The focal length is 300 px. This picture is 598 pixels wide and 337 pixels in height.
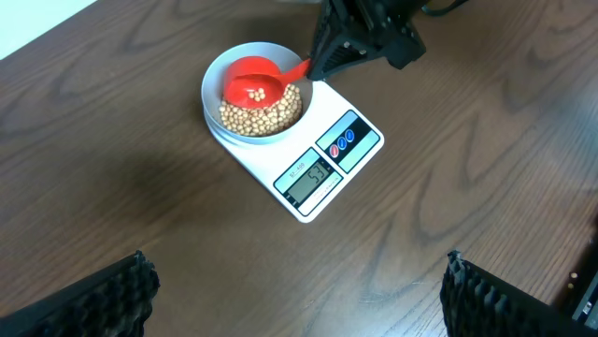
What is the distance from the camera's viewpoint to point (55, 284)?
1.076 ft

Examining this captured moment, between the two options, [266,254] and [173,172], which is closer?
[266,254]

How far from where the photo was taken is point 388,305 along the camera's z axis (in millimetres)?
335

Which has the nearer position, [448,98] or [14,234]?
[14,234]

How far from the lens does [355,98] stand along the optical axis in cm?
42.0

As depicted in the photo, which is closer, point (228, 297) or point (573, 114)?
point (228, 297)

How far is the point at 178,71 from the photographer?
42.2cm

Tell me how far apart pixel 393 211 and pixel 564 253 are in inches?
8.35

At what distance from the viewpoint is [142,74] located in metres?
0.42

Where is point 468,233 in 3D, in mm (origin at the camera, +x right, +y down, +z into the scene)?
(202, 79, 365)

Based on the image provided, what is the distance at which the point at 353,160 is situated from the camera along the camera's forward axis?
0.37 m

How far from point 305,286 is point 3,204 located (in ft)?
1.20

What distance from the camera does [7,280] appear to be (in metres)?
0.33

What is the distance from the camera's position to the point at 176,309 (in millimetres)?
325

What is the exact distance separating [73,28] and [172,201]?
1.023 feet

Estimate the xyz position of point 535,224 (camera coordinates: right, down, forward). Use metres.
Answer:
(0.291, 0.069, 0.373)

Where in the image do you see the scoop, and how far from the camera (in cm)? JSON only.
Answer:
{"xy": [254, 86], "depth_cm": 32.3}

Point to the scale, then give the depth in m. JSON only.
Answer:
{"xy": [313, 173], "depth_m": 0.363}

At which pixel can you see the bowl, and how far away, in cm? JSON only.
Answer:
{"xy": [220, 77], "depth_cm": 34.3}

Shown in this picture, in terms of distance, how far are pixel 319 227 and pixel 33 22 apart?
1.577 feet
